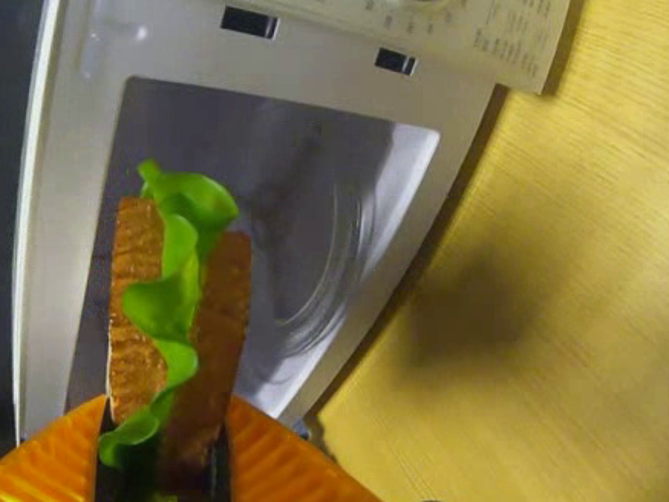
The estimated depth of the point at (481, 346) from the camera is 30.3 cm.
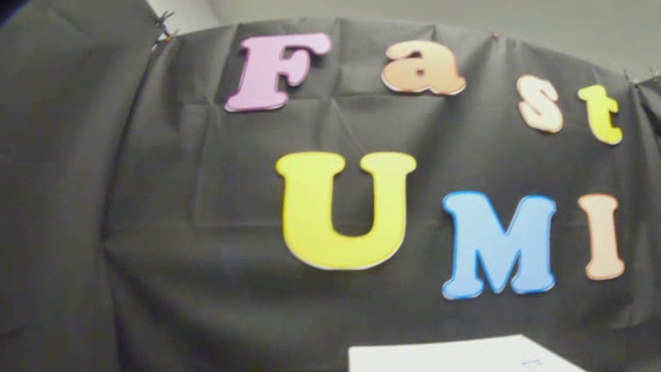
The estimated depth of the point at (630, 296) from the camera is 69.2 cm.
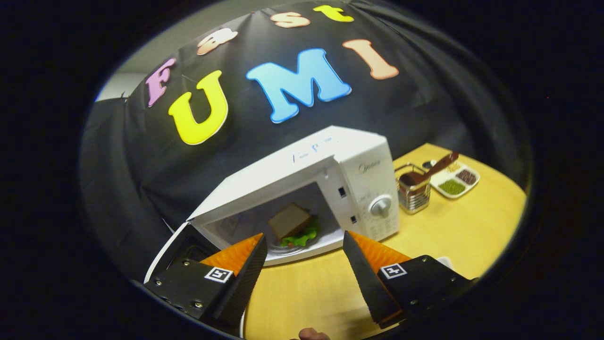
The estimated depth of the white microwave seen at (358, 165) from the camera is 19.9 cm.
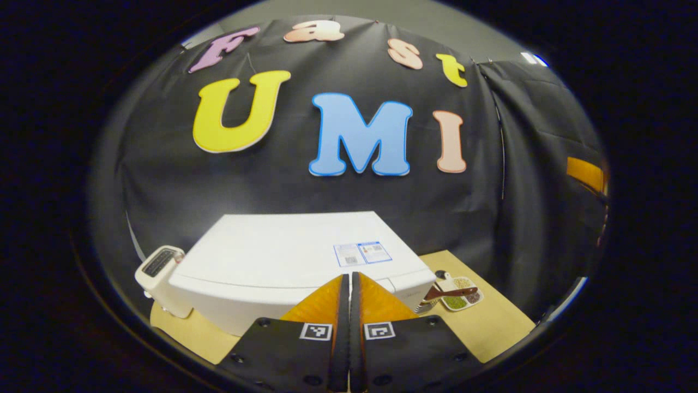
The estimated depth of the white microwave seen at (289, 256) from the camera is 25.7 cm.
